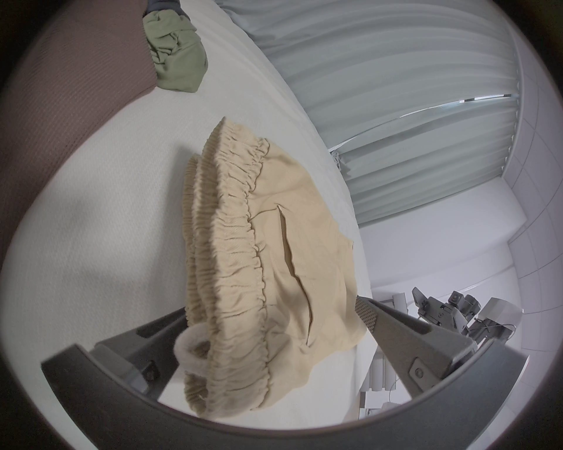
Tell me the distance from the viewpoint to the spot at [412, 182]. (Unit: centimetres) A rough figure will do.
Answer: 133 cm
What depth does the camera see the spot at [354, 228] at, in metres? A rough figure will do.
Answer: 0.86 m
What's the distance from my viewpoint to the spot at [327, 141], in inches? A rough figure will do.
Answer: 45 in
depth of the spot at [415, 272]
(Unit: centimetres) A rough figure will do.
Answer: 163 cm
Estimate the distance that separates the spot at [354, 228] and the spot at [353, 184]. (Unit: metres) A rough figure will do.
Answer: 0.89 m
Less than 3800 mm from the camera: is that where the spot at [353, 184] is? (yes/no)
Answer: yes
